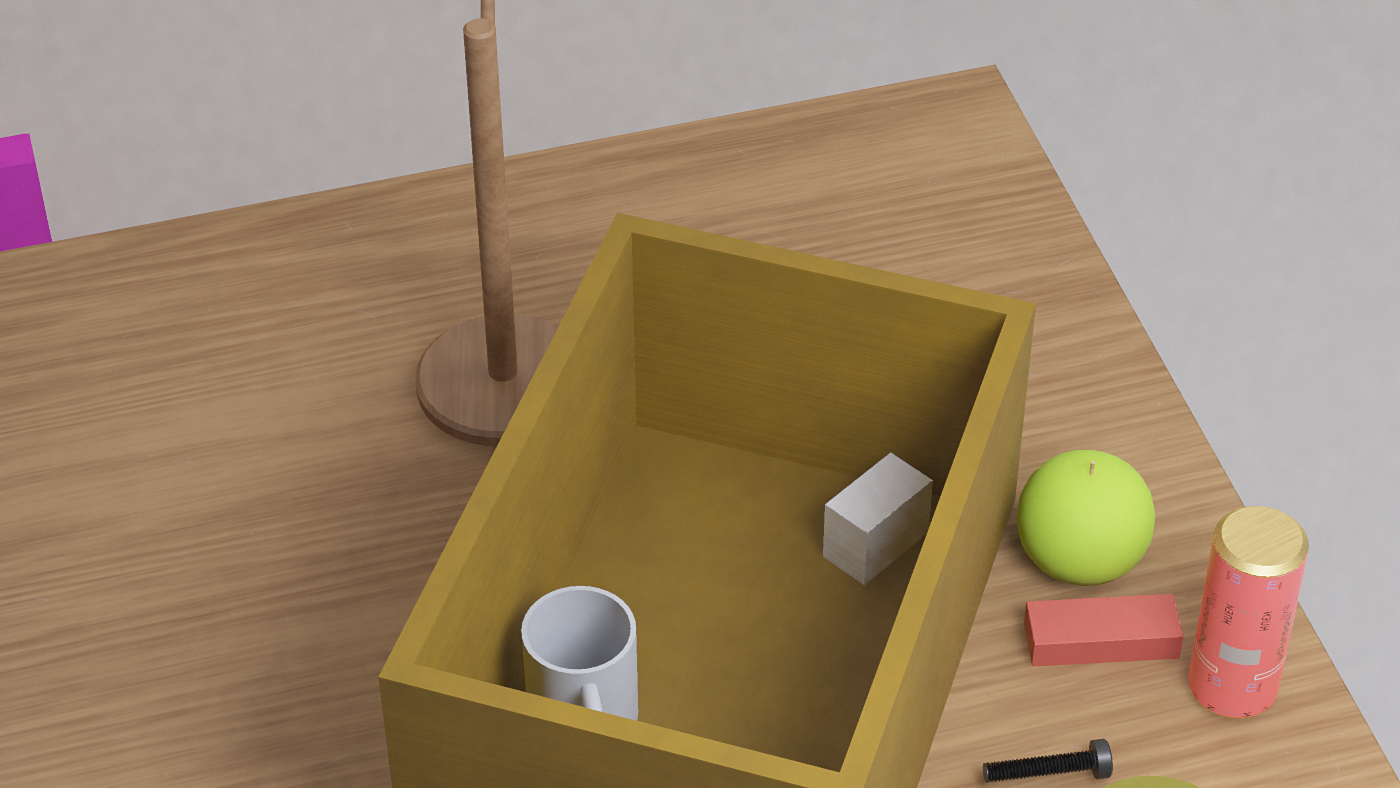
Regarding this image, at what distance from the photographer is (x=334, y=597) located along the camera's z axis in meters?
1.825

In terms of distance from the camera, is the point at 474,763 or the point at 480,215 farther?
the point at 480,215

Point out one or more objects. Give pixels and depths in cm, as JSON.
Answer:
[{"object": "block", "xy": [877, 518], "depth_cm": 180.0}, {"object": "bolt", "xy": [1054, 764], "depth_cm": 171.5}]

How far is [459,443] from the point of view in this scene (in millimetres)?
1915

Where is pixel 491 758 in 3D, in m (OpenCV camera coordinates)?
(-0.110, 0.192, 1.581)

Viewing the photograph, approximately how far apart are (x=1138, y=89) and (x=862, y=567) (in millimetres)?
1676

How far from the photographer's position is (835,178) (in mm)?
2095

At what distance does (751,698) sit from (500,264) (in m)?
0.317

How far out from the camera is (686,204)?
207.6 centimetres

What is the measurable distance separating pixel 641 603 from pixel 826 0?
1.789 m

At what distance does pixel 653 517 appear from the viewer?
186.6cm

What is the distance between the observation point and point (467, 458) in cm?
190.6

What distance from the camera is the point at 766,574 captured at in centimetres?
183.3

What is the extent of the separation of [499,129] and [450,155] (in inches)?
60.09

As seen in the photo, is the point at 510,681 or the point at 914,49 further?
the point at 914,49

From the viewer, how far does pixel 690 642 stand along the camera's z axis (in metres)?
1.795

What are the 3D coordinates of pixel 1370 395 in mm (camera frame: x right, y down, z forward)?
(680, 2, 3040)

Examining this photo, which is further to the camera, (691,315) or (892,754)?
(691,315)
